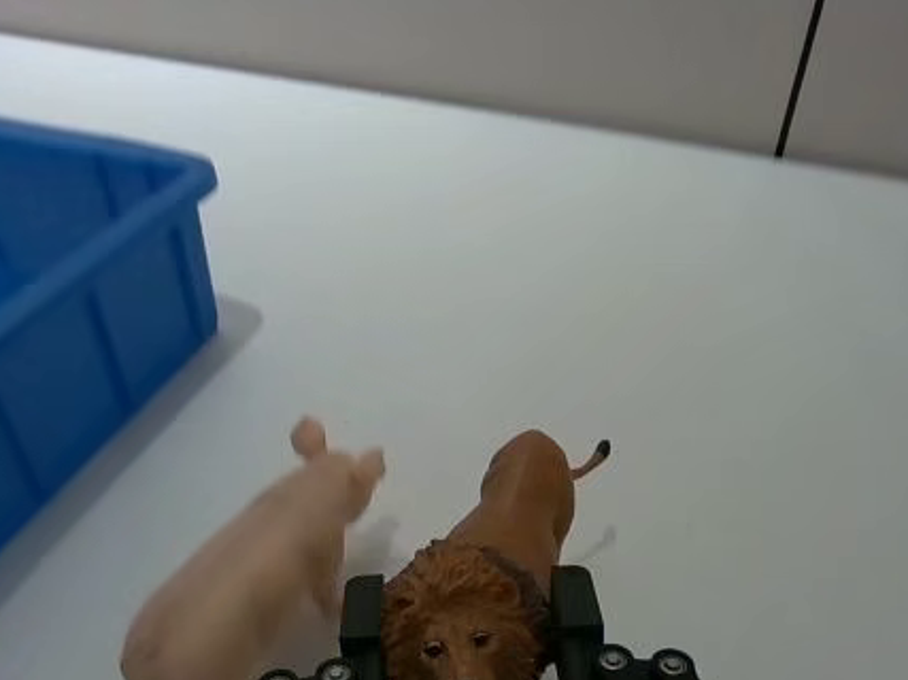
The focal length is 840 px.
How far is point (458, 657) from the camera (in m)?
0.151
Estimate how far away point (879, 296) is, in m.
0.364
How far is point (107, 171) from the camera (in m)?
0.322
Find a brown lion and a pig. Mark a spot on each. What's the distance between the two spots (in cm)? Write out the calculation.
Brown lion: at (517, 496), depth ≈ 18.2 cm
Pig: at (245, 587), depth ≈ 19.9 cm
Gap in the image plane ≈ 6.8 cm
Depth gap = 19.9 - 18.2 = 1.7 cm
Total distance = √(gap in the image plane² + depth gap²) = √(6.8² + 1.7²) = 7.0 cm
